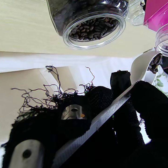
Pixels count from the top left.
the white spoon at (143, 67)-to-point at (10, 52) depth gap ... 34.7 centimeters
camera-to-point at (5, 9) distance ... 29.2 centimeters
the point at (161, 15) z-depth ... 11.6 centimeters
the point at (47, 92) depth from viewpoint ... 48.2 centimeters
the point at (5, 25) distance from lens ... 34.1 centimeters
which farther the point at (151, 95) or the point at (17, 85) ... The point at (17, 85)
